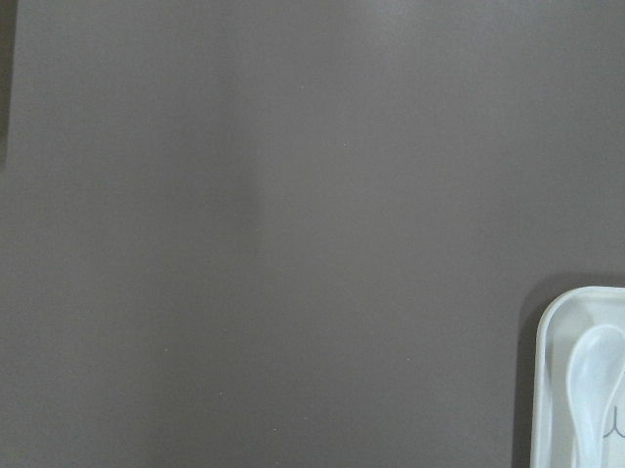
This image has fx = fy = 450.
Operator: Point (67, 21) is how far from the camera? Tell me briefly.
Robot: Around 29.1 cm.
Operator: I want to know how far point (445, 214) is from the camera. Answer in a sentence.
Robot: I'd estimate 29.5 cm.
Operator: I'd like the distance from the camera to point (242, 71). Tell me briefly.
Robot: Roughly 29.4 cm.
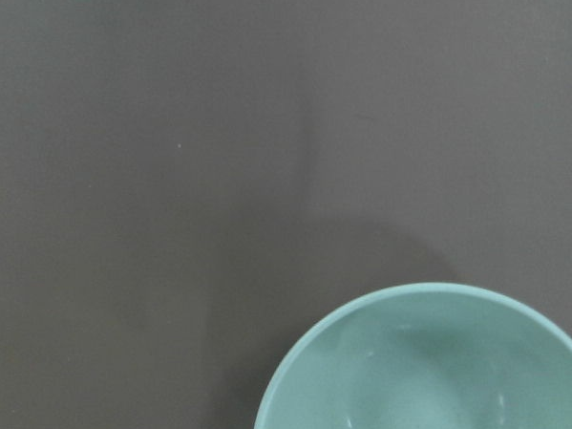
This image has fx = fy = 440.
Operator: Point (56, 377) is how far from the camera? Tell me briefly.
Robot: Around 22.7 cm.
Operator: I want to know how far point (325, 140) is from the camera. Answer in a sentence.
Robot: I'd estimate 21.8 cm.
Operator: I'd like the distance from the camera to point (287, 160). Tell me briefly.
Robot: Roughly 21.9 cm.
